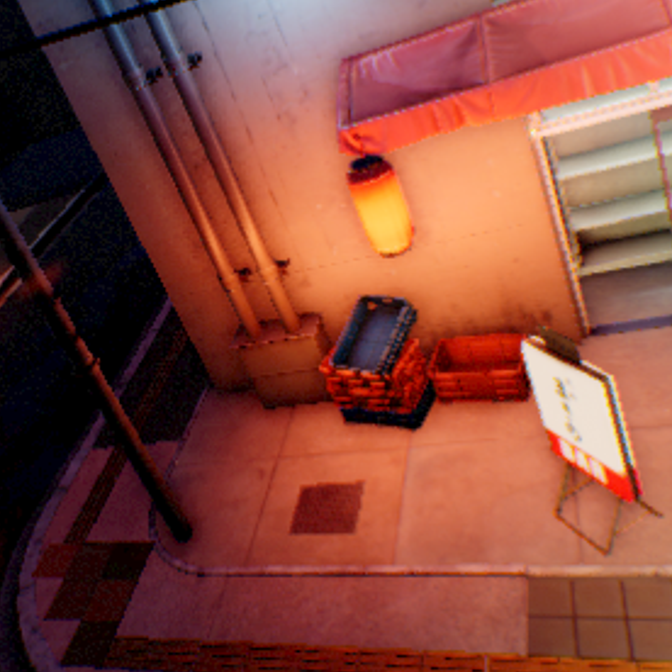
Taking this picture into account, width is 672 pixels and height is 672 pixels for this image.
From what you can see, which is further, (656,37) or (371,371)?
(371,371)

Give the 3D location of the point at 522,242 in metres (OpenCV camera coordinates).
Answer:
(1.77, -0.98, 8.45)

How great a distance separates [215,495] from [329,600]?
2.09 metres

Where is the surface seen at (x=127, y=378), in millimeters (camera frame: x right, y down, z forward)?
(-3225, 650, 11546)

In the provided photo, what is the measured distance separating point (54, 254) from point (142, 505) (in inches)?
419

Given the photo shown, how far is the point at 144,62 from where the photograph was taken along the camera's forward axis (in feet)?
25.4

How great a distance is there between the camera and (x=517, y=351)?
9074mm

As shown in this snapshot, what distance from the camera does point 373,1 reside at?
281 inches

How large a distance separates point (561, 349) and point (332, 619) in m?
3.03

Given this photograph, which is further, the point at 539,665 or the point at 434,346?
the point at 434,346

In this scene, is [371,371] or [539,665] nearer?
[539,665]

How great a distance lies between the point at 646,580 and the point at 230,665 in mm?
3401

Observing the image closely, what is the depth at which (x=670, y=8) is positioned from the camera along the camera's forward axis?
6263 mm

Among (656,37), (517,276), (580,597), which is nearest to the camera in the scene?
(656,37)

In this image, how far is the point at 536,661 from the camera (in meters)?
6.39

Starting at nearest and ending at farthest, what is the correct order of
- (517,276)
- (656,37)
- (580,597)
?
(656,37), (580,597), (517,276)

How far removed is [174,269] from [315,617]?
4.30 metres

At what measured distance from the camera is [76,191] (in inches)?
823

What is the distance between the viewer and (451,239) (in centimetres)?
854

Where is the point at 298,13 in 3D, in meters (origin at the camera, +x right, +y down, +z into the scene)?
(-0.40, -3.07, 7.28)

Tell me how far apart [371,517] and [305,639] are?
139cm

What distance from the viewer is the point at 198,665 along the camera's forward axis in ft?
23.3

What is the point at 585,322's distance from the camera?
919 cm
